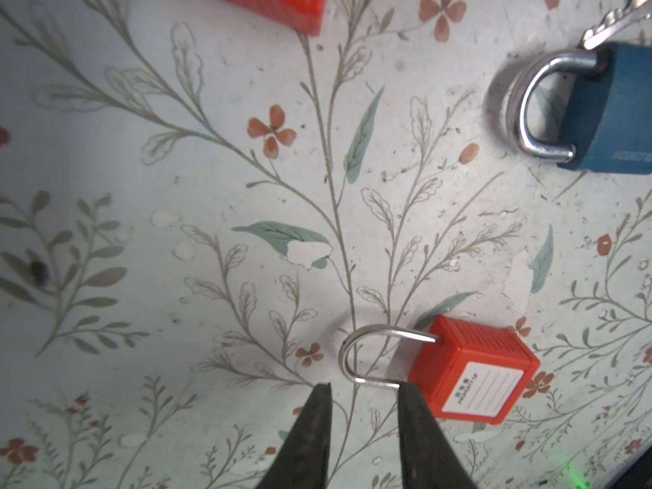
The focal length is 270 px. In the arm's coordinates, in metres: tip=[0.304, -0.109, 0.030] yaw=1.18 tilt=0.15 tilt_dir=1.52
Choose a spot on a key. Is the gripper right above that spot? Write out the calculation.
Key: at (596, 39)
Spot straight below the gripper: (353, 339)
Gap right in the image ≈ 0.085 m
Gap up in the image ≈ 0.106 m
Image right, in the arm's axes = (cos(yaw), sin(yaw)) = (cos(1.18), sin(1.18)) = (0.381, 0.925)
Image up, in the arm's axes = (-sin(yaw), cos(yaw)) = (-0.925, 0.381)
Move = gap right * image right + gap up * image up = 0.085 * (0.381, 0.925) + 0.106 * (-0.925, 0.381) = (-0.066, 0.119) m
New position = tip + move = (0.304, -0.109) + (-0.066, 0.119) = (0.238, 0.010) m
Distance to move = sqrt((-0.066)^2 + 0.119^2) = 0.136 m
Lined up (within 0.02 m)? 0.136 >= 0.02, so no
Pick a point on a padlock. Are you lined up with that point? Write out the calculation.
Padlock: at (634, 87)
Spot straight below the gripper: (353, 339)
Gap right in the image ≈ 0.090 m
Gap up in the image ≈ 0.092 m
Image right, in the arm's axes = (cos(yaw), sin(yaw)) = (cos(1.18), sin(1.18)) = (0.381, 0.925)
Image up, in the arm's axes = (-sin(yaw), cos(yaw)) = (-0.925, 0.381)
Move = gap right * image right + gap up * image up = 0.090 * (0.381, 0.925) + 0.092 * (-0.925, 0.381) = (-0.051, 0.118) m
New position = tip + move = (0.304, -0.109) + (-0.051, 0.118) = (0.253, 0.009) m
Distance to move = sqrt((-0.051)^2 + 0.118^2) = 0.129 m
Lined up (within 0.02 m)? 0.129 >= 0.02, so no
